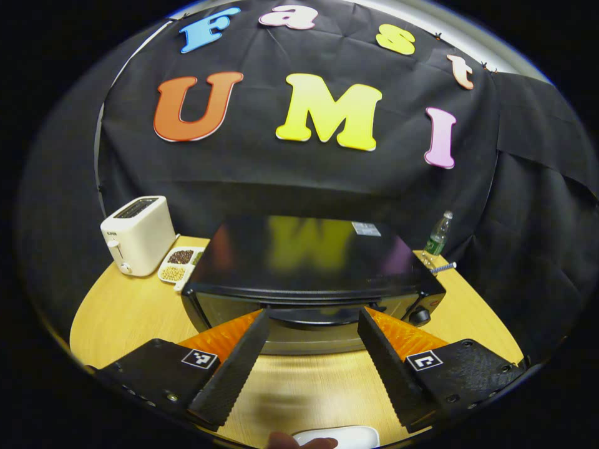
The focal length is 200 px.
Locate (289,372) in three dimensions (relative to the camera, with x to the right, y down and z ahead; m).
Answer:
(-0.024, 0.251, 0.221)

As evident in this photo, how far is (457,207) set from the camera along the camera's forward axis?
667 mm

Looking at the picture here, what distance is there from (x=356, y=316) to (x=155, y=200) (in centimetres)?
55.3

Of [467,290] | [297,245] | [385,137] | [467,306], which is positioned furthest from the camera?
[385,137]

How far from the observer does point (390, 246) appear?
0.279 m

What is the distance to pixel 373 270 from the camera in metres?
0.220

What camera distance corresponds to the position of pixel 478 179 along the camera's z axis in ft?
2.013

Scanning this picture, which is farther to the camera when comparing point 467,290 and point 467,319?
point 467,290

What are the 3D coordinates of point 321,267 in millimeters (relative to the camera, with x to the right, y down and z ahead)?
(25, 55, 221)

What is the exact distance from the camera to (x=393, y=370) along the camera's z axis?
0.062 m

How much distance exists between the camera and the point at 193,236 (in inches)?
24.47

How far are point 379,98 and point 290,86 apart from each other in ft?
0.987

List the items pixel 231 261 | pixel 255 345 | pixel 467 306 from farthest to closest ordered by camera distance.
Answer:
pixel 467 306
pixel 231 261
pixel 255 345

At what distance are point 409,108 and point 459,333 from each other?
79.3 cm

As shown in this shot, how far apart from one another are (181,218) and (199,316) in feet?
1.706

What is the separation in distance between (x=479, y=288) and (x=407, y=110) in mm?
963

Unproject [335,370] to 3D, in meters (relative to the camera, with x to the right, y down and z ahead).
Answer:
(0.047, 0.255, 0.224)

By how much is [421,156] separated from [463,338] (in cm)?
66.6

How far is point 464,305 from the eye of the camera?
33.2 cm

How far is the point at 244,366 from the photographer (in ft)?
0.264

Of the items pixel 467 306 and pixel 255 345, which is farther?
pixel 467 306

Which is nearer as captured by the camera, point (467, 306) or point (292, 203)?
point (467, 306)

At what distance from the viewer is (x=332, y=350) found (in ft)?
0.800
